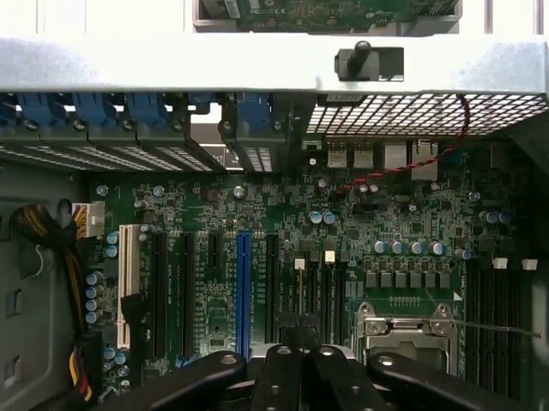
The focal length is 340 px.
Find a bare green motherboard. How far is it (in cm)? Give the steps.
Position in the image: (310, 16)
Edges: (229, 16), (437, 16)
Apparent size = 437 - 229 = 208 px
True size: about 13.9 cm
Depth = focal length * true size / apparent size = 340 * 13.9 / 208 = 22.7 cm
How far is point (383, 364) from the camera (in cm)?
9.2
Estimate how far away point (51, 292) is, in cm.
21.9
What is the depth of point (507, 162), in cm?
22.0
